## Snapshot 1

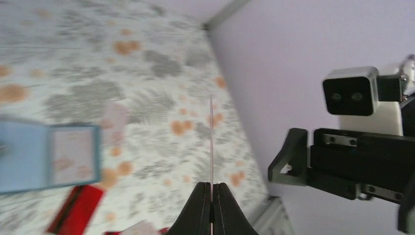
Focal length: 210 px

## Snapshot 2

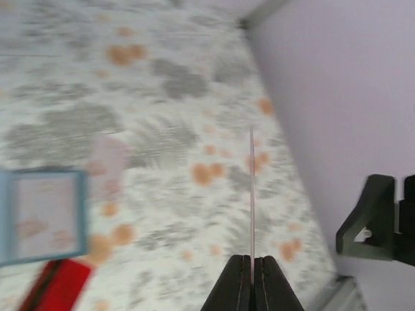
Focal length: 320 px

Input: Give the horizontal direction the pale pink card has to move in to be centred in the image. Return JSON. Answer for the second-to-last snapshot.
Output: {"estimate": "right"}
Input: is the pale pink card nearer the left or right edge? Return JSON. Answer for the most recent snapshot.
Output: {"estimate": "left"}
